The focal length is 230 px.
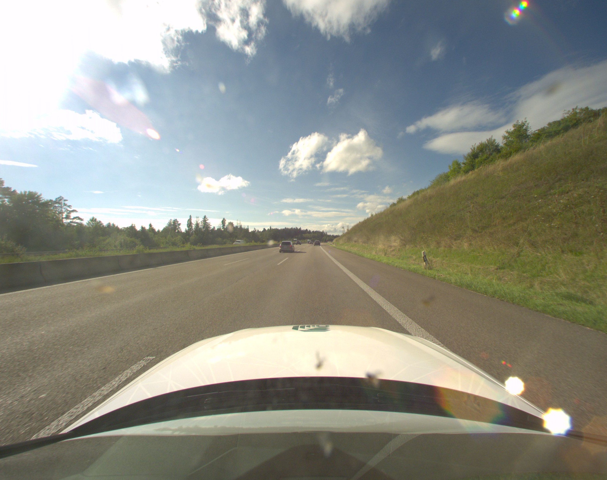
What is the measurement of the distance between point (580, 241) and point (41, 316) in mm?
15215

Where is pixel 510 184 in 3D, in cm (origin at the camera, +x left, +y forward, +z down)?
(-1462, 1640, -387)

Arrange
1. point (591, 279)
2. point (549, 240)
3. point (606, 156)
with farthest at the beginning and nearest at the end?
1. point (606, 156)
2. point (549, 240)
3. point (591, 279)

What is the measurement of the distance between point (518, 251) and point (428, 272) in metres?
3.88

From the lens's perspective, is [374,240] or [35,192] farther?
[35,192]

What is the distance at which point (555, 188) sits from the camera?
39.6 feet

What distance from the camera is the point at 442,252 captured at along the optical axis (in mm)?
14307

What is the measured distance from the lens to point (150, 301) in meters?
5.85

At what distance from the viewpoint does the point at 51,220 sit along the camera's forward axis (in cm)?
5065

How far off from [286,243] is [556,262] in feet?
76.8

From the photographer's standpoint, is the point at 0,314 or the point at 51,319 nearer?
the point at 51,319

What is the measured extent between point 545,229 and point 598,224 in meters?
1.85

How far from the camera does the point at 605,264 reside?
6.50 metres

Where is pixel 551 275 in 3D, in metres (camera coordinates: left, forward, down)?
(-7.80, 7.25, 1.18)

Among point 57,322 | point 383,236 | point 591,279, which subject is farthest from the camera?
point 383,236

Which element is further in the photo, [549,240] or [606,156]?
[606,156]

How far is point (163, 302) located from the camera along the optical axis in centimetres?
574

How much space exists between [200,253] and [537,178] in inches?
1040

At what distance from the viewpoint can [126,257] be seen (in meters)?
13.1

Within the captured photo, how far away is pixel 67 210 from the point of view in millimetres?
72773

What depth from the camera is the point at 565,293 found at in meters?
5.57

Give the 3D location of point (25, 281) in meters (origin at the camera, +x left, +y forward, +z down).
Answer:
(10.37, 8.35, 1.57)

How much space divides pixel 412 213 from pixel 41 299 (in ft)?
117
